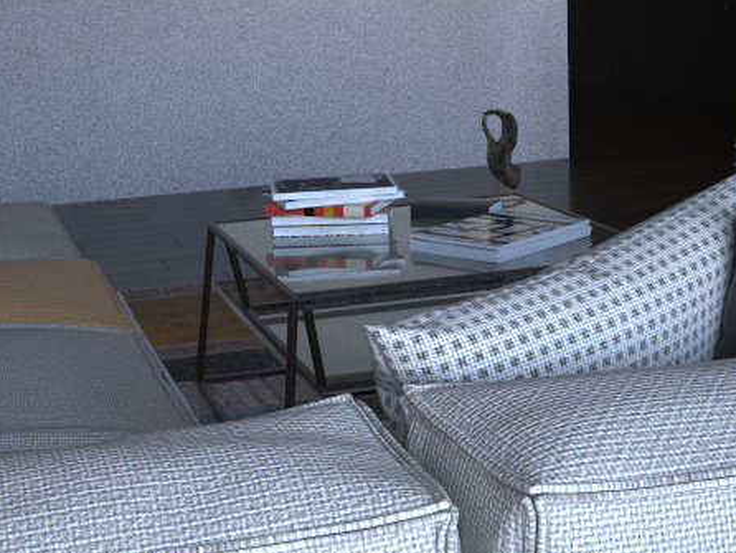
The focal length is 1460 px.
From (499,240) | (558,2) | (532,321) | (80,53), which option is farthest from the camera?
(558,2)

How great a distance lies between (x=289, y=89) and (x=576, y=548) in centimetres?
532

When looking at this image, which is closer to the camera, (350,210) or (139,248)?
(350,210)

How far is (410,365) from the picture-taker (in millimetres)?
1282

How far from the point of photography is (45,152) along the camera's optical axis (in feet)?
19.6

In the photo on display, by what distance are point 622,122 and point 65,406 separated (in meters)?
6.08

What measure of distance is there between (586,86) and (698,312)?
835cm

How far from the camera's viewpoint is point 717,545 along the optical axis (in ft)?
3.45

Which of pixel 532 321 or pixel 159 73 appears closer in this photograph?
pixel 532 321

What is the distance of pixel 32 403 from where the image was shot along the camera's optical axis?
79.7 inches

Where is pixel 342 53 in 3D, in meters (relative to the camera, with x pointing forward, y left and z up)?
(6.25, 0.11, 0.96)

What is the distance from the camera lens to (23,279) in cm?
283

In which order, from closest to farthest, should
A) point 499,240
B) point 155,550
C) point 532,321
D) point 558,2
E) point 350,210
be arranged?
point 155,550
point 532,321
point 499,240
point 350,210
point 558,2

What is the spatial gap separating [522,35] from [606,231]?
3601 millimetres

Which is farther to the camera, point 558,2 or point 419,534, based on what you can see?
point 558,2

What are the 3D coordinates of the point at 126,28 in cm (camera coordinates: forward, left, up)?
(596, 100, 102)

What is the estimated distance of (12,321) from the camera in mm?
2545

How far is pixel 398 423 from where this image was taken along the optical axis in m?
1.34

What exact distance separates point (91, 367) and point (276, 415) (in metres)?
1.13

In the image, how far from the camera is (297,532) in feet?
3.18

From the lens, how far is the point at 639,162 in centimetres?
645

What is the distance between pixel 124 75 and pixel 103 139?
28 centimetres

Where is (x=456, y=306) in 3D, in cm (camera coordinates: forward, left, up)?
(132, -8, -3)
